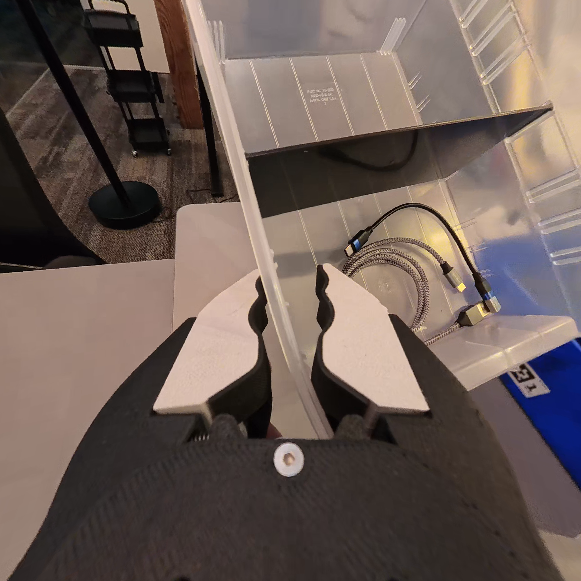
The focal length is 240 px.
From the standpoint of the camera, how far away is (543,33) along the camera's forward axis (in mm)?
148

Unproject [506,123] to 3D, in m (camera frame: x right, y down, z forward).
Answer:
(0.139, -0.108, 0.157)

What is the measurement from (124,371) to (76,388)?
6.1 cm

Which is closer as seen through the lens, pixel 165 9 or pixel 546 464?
pixel 546 464

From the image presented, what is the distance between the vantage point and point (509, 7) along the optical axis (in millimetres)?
157

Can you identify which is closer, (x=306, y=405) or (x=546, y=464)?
(x=306, y=405)

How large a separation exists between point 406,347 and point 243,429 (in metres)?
0.21

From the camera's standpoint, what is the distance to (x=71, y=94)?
1032 mm

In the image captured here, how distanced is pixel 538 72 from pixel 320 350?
22.8 cm

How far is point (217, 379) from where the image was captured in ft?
0.23

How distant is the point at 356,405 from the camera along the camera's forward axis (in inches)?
2.52

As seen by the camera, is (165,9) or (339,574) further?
(165,9)

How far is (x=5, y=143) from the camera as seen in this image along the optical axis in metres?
0.47

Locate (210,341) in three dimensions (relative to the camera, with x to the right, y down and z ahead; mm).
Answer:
(-27, 17, 81)

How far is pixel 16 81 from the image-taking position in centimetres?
231.7

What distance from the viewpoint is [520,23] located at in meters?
0.15

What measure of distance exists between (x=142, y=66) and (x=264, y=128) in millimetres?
2009
